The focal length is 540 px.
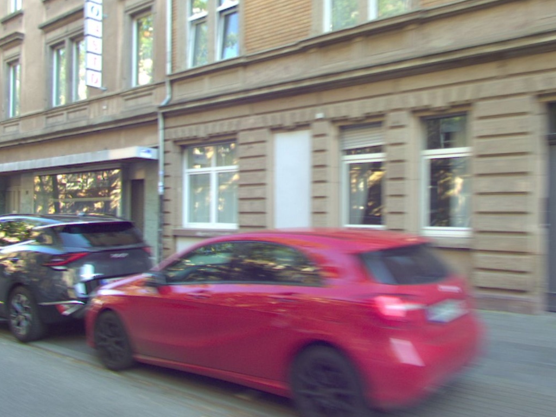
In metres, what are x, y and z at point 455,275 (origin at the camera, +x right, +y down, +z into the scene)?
(1.39, 0.51, 4.30)

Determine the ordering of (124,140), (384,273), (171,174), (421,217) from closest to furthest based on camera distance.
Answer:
1. (384,273)
2. (421,217)
3. (171,174)
4. (124,140)

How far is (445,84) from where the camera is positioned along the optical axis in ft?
29.1

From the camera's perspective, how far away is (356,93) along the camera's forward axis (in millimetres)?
9839

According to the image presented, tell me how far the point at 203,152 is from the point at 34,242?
691cm

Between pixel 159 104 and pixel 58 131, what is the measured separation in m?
4.77

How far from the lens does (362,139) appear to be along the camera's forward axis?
10134mm

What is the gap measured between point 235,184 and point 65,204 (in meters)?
7.62

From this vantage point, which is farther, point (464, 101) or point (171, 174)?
point (171, 174)

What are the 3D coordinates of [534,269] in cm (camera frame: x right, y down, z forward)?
(372, 86, 802)

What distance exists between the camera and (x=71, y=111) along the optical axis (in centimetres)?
1619

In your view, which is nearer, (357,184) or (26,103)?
(357,184)

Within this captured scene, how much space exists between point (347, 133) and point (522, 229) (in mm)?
3617

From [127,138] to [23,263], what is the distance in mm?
8065

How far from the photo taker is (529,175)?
8.07 meters

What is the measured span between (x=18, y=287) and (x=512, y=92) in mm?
7473

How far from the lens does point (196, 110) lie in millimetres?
12416

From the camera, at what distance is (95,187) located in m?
19.9

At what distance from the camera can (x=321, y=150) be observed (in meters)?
10.3

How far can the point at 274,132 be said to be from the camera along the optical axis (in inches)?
441

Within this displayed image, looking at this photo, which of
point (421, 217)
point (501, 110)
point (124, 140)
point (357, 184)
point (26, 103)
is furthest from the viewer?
point (26, 103)

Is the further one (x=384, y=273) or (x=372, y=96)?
(x=372, y=96)

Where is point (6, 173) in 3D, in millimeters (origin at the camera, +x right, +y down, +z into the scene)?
(-8666, -1095, 16953)
